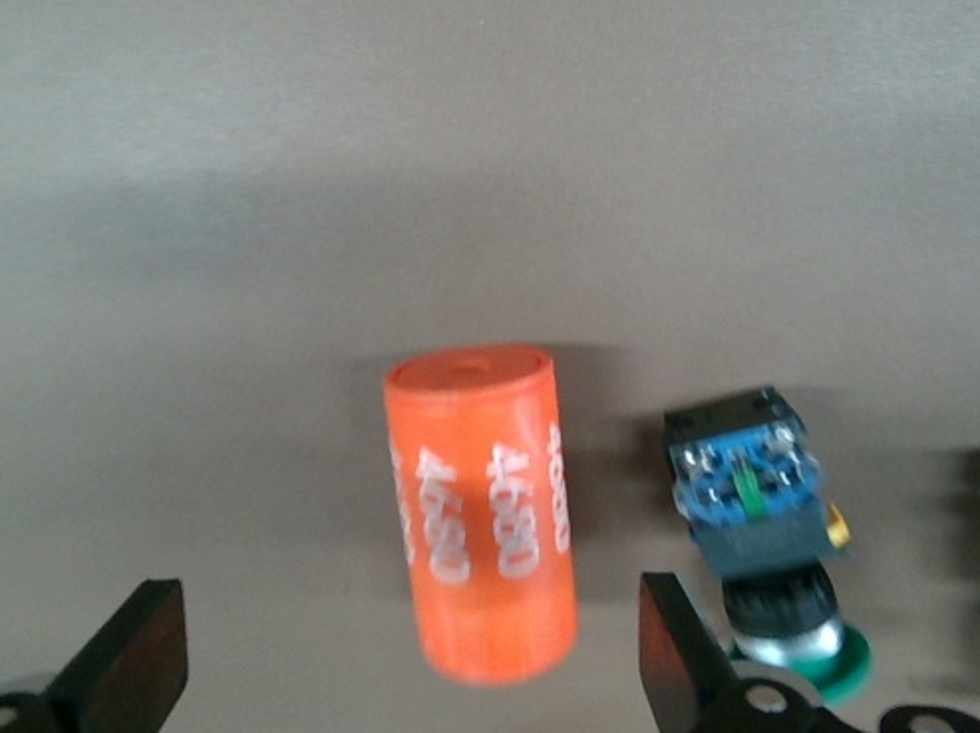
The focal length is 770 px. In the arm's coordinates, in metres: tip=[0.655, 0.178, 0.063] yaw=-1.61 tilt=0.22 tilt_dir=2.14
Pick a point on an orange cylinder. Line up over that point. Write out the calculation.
Orange cylinder: at (474, 424)
Where the gripper would land: (445, 525)
Error right in the picture ~ 0.008 m
Error up in the picture ~ 0.026 m
Picture right, in the arm's axes = (cos(yaw), sin(yaw)) = (cos(-1.61), sin(-1.61)) = (-0.039, -0.999)
Picture up, in the arm's axes = (-sin(yaw), cos(yaw)) = (0.999, -0.039)
Move = error right * picture right + error up * picture up = 0.008 * (-0.039, -0.999) + 0.026 * (0.999, -0.039) = (0.026, -0.009) m
New position = tip + move = (0.655, 0.178) + (0.026, -0.009) = (0.681, 0.169) m
Distance to move = sqrt(0.026**2 + (-0.009)**2) = 0.028 m
Already lined up (within 0.02 m)? 0.028 >= 0.02, so no
